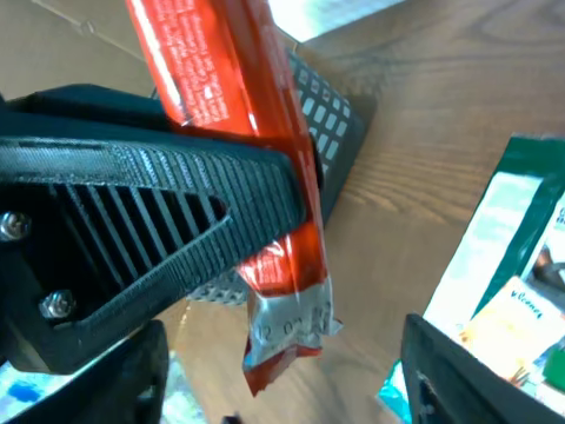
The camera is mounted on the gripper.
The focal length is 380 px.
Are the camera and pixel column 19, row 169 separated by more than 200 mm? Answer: No
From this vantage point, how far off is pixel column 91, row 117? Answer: That's 101 mm.
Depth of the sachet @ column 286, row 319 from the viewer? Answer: Somewhere near 95 mm.
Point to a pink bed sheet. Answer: I don't see the pink bed sheet anywhere in the frame.
